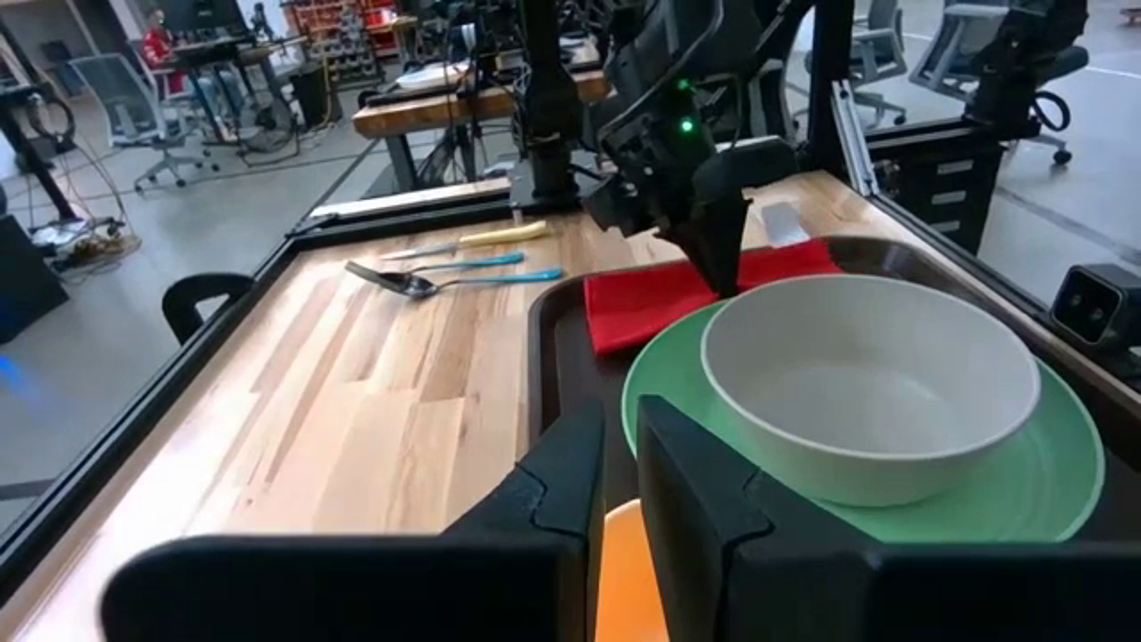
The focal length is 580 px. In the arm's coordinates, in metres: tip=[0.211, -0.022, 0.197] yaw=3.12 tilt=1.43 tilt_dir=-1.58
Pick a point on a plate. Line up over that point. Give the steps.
Plate: pixel (1024, 500)
Spot straight below the gripper: below the picture
Offset right in the picture ≈ 0.199 m
Offset up in the picture ≈ 0.131 m
Picture right, in the arm's axes = (cos(yaw), sin(yaw)) = (cos(3.12), sin(3.12)) = (-1.000, 0.022)
Picture up, in the arm's axes = (-sin(yaw), cos(yaw)) = (-0.022, -1.000)
Move = offset right · picture right + offset up · picture up = 0.199 · (-1.000, 0.022) + 0.131 · (-0.022, -1.000) = (-0.202, -0.127) m
New position = tip + move = (0.211, -0.022) + (-0.202, -0.127) = (0.009, -0.149) m
Distance to move = √((-0.202)² + (-0.127)²) = 0.239 m
Lined up to begin with (within 0.02 m)? 0.239 ≥ 0.02, so no
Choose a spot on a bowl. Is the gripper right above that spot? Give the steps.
Bowl: pixel (874, 380)
Spot straight below the gripper: below the picture
Offset right in the picture ≈ 0.171 m
Offset up in the picture ≈ 0.240 m
Picture right, in the arm's axes = (cos(yaw), sin(yaw)) = (cos(3.12), sin(3.12)) = (-1.000, 0.022)
Picture up, in the arm's axes = (-sin(yaw), cos(yaw)) = (-0.022, -1.000)
Move = offset right · picture right + offset up · picture up = 0.171 · (-1.000, 0.022) + 0.240 · (-0.022, -1.000) = (-0.176, -0.236) m
New position = tip + move = (0.211, -0.022) + (-0.176, -0.236) = (0.035, -0.258) m
Distance to move = √((-0.176)² + (-0.236)²) = 0.294 m
Lined up (within 0.02 m)? 0.294 ≥ 0.02, so no
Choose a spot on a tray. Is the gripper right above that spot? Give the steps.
Tray: pixel (573, 377)
Spot straight below the gripper: below the picture
Offset right in the picture ≈ -0.039 m
Offset up in the picture ≈ 0.309 m
Picture right, in the arm's axes = (cos(yaw), sin(yaw)) = (cos(3.12), sin(3.12)) = (-1.000, 0.022)
Picture up, in the arm's axes = (-sin(yaw), cos(yaw)) = (-0.022, -1.000)
Move = offset right · picture right + offset up · picture up = -0.039 · (-1.000, 0.022) + 0.309 · (-0.022, -1.000) = (0.032, -0.310) m
New position = tip + move = (0.211, -0.022) + (0.032, -0.310) = (0.243, -0.332) m
Distance to move = √(0.032² + (-0.310)²) = 0.312 m
Lined up (within 0.02 m)? 0.312 ≥ 0.02, so no
